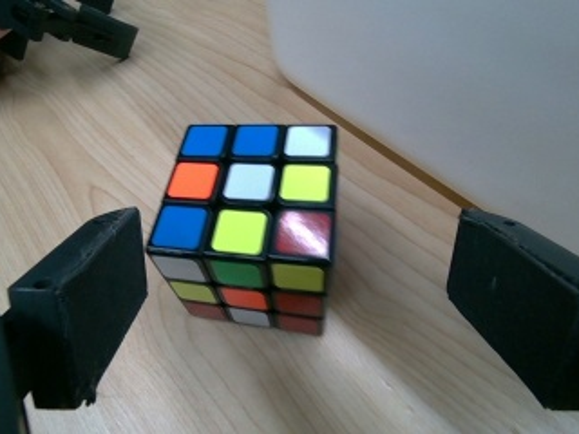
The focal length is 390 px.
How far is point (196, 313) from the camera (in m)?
0.159
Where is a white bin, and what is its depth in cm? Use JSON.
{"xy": [460, 100], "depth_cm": 13.6}
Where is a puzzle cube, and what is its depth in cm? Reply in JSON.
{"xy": [248, 225], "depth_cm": 11.9}
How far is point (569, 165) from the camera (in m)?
0.118
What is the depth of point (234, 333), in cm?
15.8
